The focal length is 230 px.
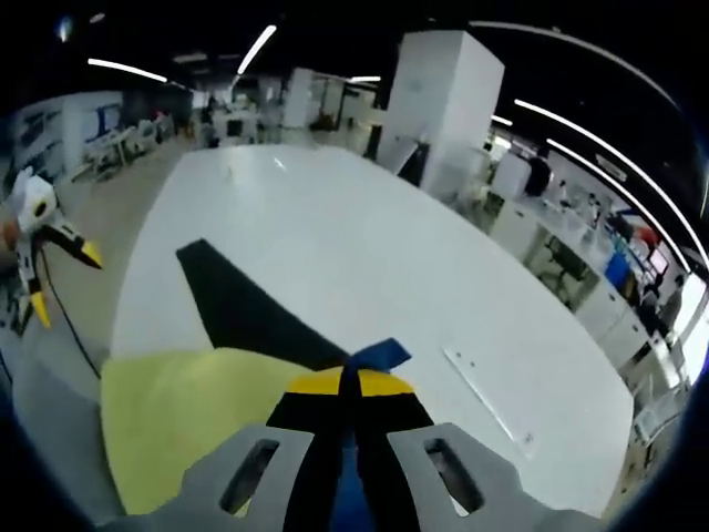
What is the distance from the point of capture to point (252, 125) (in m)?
4.514

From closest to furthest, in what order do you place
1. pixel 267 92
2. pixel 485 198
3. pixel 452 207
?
pixel 452 207
pixel 485 198
pixel 267 92

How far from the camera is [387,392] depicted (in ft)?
0.271

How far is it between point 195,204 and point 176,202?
0.092 metres

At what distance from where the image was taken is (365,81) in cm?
447.0

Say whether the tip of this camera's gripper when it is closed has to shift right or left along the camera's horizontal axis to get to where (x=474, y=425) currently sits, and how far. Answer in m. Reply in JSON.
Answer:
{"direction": "right", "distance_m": 0.184}

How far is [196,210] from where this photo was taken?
60.2 centimetres

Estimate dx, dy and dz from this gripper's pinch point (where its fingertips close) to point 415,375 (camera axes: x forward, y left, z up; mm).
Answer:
(210, -93, -118)

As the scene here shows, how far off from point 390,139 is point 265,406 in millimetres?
3263

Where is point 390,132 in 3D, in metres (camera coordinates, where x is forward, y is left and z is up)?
(2.795, -0.545, 1.831)

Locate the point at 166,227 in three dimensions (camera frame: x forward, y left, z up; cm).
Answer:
(50.9, 51.9, 11.1)

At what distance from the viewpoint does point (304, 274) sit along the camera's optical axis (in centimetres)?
47.7

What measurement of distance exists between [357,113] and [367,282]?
6023 millimetres

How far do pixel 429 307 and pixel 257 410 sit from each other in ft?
1.229

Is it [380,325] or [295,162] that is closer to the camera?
[380,325]

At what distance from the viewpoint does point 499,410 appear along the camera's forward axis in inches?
11.32

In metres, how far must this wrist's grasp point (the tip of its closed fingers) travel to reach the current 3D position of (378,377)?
0.030

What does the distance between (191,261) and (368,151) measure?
3471 mm

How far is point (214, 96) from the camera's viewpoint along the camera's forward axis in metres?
3.593

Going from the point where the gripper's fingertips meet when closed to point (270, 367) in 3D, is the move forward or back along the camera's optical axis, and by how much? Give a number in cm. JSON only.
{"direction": "forward", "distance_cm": 17.6}

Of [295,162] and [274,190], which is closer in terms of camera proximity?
[274,190]

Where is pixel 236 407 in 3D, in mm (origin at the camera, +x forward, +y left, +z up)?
(244, 151, -186)

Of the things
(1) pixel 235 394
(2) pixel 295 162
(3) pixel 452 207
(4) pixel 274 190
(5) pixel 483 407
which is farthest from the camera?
(3) pixel 452 207

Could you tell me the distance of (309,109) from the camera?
4909 millimetres

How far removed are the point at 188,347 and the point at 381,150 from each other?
333.6cm

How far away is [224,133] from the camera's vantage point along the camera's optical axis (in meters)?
4.264

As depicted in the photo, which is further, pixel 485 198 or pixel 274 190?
pixel 485 198
